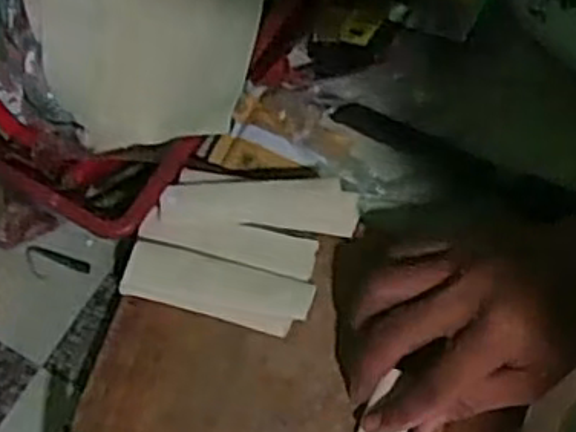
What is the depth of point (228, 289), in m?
0.466
